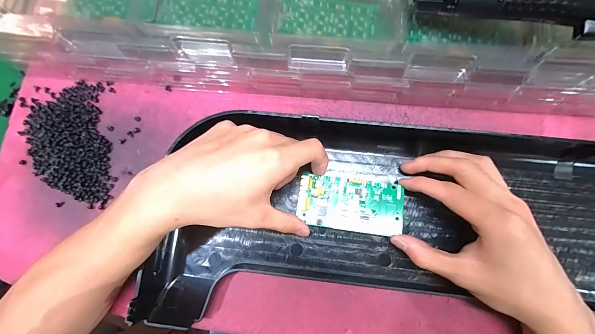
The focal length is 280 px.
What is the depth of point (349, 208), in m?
0.253
